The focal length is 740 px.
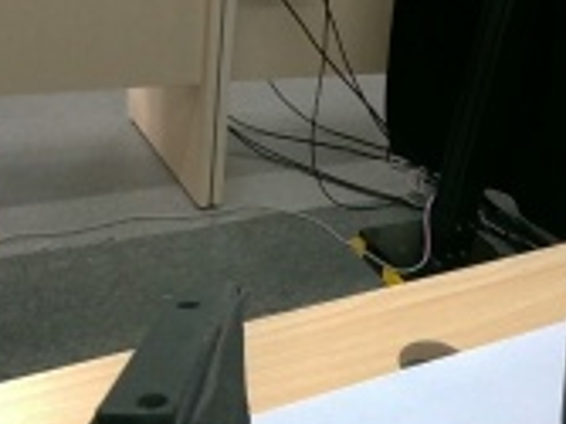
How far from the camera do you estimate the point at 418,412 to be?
0.402m

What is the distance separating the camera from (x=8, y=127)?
216.6 cm

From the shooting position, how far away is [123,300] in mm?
1531

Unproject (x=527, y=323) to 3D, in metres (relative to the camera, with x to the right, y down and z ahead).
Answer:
(0.179, 0.082, 0.519)

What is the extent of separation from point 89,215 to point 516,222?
1.018 m

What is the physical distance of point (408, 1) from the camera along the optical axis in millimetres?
1563

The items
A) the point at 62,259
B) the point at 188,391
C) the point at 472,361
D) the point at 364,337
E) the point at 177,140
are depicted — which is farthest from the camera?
the point at 177,140

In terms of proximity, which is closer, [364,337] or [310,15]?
[364,337]

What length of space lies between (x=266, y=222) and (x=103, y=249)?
0.400m

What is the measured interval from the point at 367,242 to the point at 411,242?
11.0cm

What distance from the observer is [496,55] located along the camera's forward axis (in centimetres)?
143.7

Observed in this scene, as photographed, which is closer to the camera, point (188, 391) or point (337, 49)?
point (188, 391)

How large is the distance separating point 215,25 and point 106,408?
1.627 metres

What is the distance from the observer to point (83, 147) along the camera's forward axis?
6.900ft

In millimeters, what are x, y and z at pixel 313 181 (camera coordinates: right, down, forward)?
(89, -81, 2069)

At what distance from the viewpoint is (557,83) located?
4.697 feet

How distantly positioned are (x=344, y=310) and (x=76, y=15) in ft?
3.874

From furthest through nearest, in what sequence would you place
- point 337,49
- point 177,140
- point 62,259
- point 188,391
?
point 177,140
point 337,49
point 62,259
point 188,391

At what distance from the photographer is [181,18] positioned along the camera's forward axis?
1615mm

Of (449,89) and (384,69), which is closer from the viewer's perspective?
(449,89)

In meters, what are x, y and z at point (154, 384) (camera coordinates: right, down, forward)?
(-0.013, 0.018, 0.076)

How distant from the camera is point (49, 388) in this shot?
1.387 feet

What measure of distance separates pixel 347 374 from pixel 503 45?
1124 millimetres
